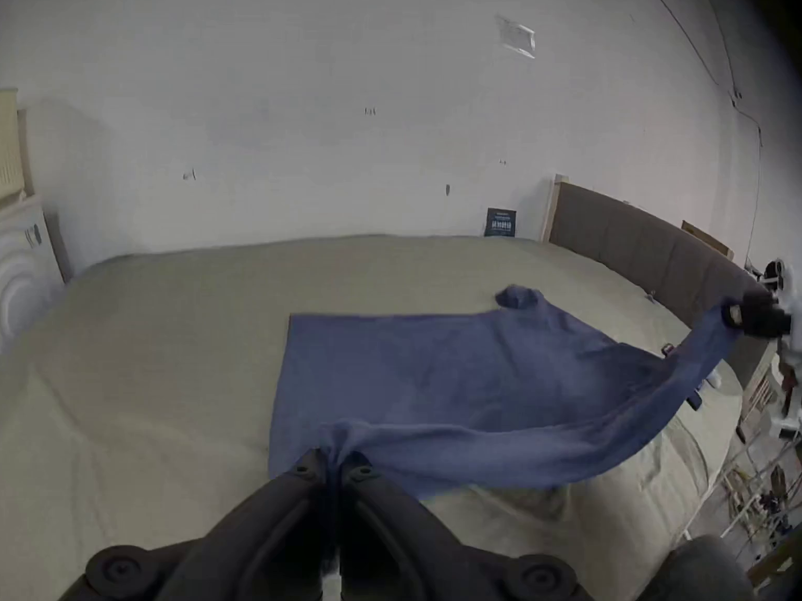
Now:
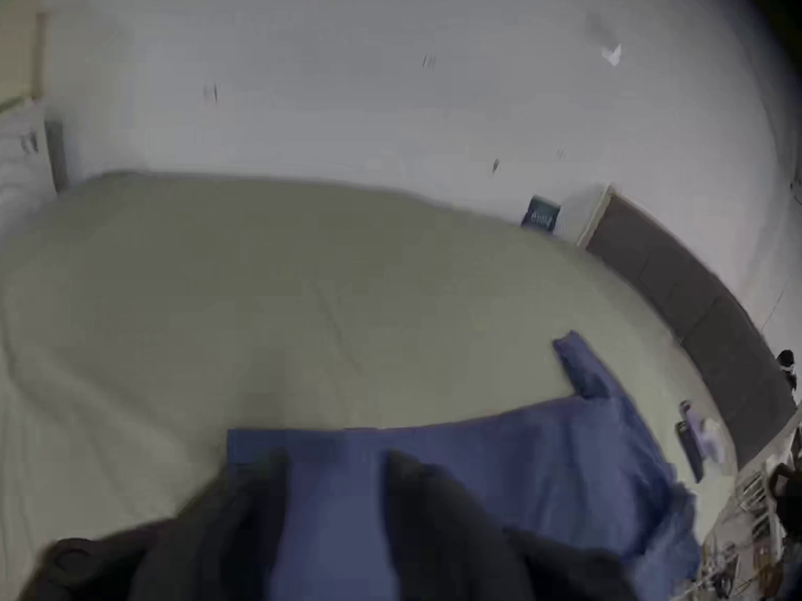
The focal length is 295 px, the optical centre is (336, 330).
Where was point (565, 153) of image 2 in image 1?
[507, 161]
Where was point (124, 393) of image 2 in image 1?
[182, 421]
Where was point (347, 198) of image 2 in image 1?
[324, 251]
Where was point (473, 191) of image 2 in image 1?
[433, 219]
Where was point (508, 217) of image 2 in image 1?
[470, 233]
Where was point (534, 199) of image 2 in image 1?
[490, 210]
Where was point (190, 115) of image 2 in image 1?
[176, 200]
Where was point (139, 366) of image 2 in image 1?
[190, 401]
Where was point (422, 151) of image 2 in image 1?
[380, 195]
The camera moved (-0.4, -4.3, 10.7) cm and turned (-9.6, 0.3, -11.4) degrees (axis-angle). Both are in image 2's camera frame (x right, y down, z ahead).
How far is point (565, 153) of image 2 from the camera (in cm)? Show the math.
Match in image 1: (507, 161)
Lens distortion: too large to triangulate
Estimated depth ~ 77.7 cm
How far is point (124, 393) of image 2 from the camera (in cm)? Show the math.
Match in image 1: (182, 421)
Lens distortion: too large to triangulate
Estimated depth ~ 23.7 cm
